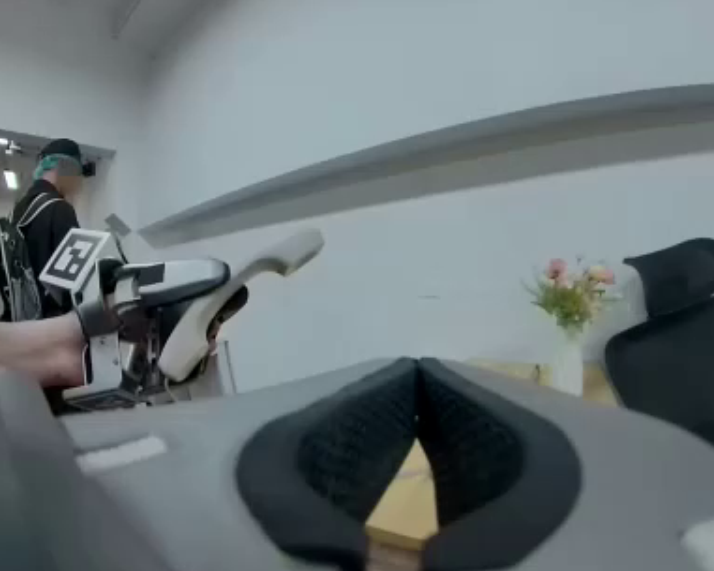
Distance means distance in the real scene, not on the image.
Judging from the image, how far is the point at (461, 115) from the point at (375, 283)? ~683 millimeters
Could you estimate how far the point at (250, 40) is from the camera? ~1191 millimeters
Length of the straight line joining the point at (506, 227) and the point at (259, 30)? ~1611 millimeters
Relative to the camera, is the point at (461, 115) farther off than the point at (375, 283)? Answer yes or no. no
how far is the point at (235, 103) from the point at (250, 40) in real life ~398 millimeters
I'd like to know how much farther the point at (240, 100) is than the point at (506, 227) from where the camera is. ~430 millimeters
What depth does the camera see the point at (235, 103) at? ~1264 millimeters
